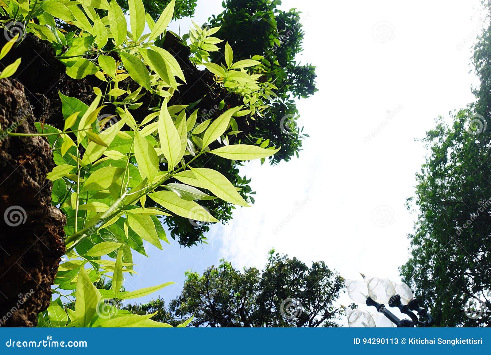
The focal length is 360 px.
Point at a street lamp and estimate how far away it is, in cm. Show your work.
Position in the image: (383, 297)
Edges: (347, 293), (432, 318)
Size in pixels = sqrt((432 - 347)^2 + (318 - 293)^2) = 89 px
Real size: about 95.0 cm
Distance = focal length * real size / size in pixels = 360 * 95.0 / 89 = 384.3 cm
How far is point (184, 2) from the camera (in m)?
4.729
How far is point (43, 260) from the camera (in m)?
1.087
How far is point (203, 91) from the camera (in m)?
2.607
